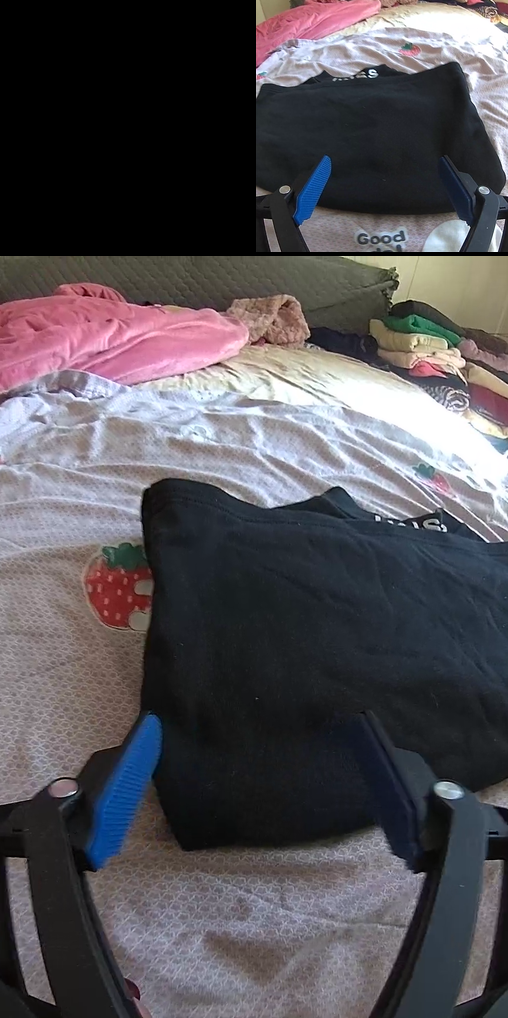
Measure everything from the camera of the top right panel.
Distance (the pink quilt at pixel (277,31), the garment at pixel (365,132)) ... 85.7 cm.
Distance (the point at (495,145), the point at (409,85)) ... 15.5 cm.
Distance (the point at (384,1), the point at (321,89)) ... 135.2 cm.
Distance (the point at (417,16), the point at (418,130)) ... 82.3 cm.
